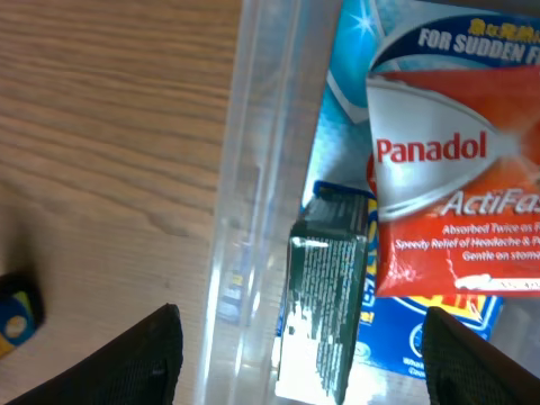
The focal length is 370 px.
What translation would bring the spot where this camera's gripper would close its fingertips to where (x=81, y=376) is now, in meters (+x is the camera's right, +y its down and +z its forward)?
(-0.039, -0.006, -0.032)

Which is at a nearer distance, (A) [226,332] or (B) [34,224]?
(A) [226,332]

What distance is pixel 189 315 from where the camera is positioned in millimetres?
252

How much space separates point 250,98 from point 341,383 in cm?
14.9

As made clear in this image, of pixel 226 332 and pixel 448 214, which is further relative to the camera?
pixel 226 332

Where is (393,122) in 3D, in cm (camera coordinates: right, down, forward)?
(4.5, -2.9, 13.0)

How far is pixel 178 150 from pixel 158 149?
0.045 feet

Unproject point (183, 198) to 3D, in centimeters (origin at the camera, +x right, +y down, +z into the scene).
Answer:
(-5.3, -0.2, 23.2)

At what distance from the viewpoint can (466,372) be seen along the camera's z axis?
0.224 ft

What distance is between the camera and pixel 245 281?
0.233 metres

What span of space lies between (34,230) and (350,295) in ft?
0.812

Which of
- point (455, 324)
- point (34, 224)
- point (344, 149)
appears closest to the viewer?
point (455, 324)

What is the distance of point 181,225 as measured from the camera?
0.237 meters

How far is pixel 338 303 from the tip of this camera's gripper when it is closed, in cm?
2.8

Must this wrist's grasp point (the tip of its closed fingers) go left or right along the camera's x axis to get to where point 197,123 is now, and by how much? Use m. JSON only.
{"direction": "left", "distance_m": 0.050}

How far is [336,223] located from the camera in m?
0.124

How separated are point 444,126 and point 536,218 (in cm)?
4.7

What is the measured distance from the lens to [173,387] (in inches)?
3.71

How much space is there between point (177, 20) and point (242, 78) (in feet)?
0.160

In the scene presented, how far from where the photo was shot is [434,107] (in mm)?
127

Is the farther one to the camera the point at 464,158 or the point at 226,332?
the point at 226,332

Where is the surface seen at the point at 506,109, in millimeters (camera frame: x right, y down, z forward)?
(84, -33, 121)

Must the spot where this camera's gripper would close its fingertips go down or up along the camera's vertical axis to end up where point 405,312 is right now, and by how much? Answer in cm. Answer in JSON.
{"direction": "down", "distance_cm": 2.0}

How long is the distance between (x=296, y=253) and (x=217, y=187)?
0.116m

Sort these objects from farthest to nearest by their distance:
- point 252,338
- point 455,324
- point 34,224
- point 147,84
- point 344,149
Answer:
1. point 34,224
2. point 252,338
3. point 147,84
4. point 344,149
5. point 455,324

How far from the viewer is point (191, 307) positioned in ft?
0.819

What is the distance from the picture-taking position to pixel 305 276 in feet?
0.388
